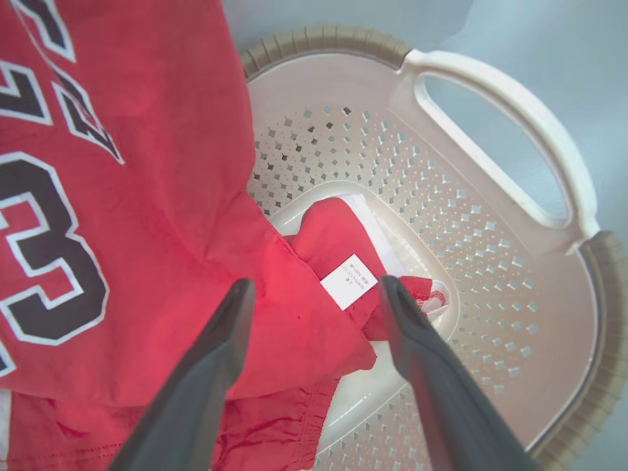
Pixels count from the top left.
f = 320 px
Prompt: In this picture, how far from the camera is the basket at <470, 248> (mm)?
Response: That's 192mm.

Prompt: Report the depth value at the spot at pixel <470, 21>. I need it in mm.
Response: I'd estimate 279mm.

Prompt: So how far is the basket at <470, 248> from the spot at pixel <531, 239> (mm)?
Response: Around 47mm, point to point.

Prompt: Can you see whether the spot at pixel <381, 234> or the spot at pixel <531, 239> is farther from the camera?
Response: It's the spot at pixel <381, 234>.

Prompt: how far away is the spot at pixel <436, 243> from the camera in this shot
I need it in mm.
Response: That's 221mm.

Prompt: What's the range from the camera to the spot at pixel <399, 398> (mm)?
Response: It's about 208mm away.

